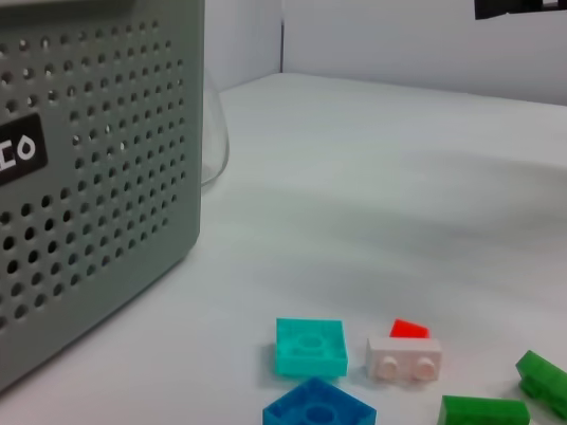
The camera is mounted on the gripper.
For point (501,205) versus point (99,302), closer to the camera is point (99,302).
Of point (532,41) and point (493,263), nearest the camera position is point (493,263).
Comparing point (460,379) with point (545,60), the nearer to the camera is point (460,379).
